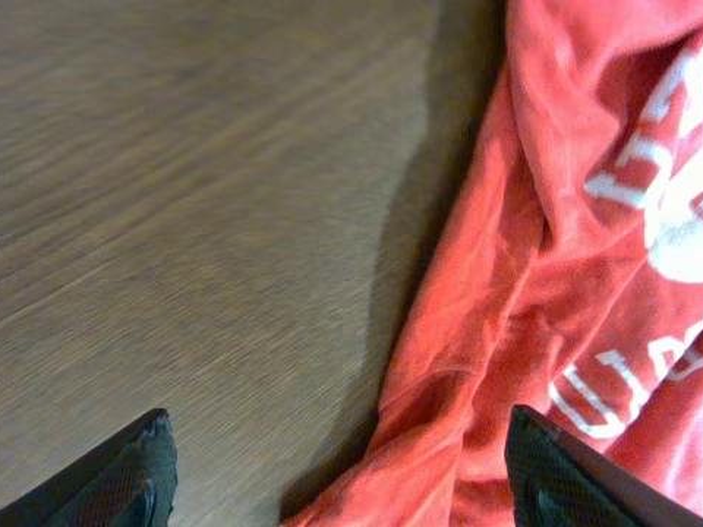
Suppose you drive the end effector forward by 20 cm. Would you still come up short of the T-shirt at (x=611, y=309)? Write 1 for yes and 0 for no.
0

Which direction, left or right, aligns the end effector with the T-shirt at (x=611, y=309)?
Right.

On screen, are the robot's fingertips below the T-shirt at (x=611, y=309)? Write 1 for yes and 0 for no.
1.

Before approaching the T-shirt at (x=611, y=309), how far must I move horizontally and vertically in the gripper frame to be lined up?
Right by 12.3 cm, then down by 4.2 cm.

